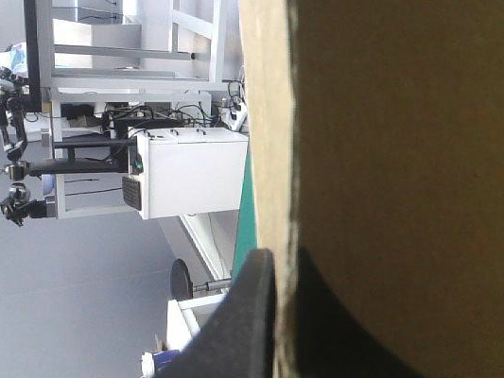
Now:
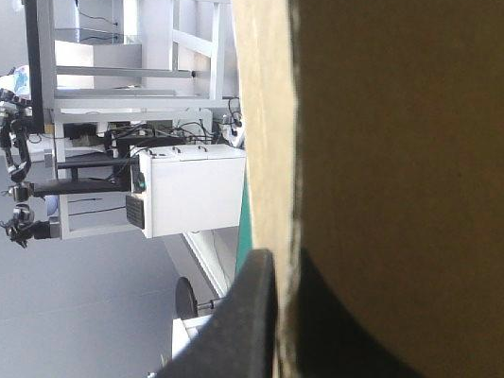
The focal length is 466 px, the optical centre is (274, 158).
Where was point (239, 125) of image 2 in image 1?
[239, 109]
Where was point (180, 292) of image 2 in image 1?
[175, 274]
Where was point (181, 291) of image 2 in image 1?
[176, 273]
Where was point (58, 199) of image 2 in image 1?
[54, 179]
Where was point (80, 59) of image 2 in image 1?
[79, 38]
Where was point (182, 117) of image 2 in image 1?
[180, 100]
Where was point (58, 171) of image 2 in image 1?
[54, 151]
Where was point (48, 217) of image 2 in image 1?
[44, 197]
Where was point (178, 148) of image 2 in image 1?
[176, 131]
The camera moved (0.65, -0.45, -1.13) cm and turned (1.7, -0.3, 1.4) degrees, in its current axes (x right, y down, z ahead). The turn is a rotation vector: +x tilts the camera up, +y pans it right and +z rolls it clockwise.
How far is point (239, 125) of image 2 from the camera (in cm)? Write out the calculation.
Match in image 1: (239, 109)
Lens distortion: small
Without the rotation = (239, 109) rotated by (-1.7, 0.3, -1.4) degrees = (241, 124)
Parallax in x = 241 - 239 = 2 px, too small to triangulate
Depth by eye: about 252.9 cm
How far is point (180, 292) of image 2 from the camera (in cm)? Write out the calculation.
Match in image 1: (175, 274)
Lens distortion: small
Without the rotation = (175, 274) rotated by (-1.7, 0.3, -1.4) degrees = (180, 291)
Parallax in y = 291 - 292 = -1 px, too small to triangulate
Depth by eye: about 235.4 cm
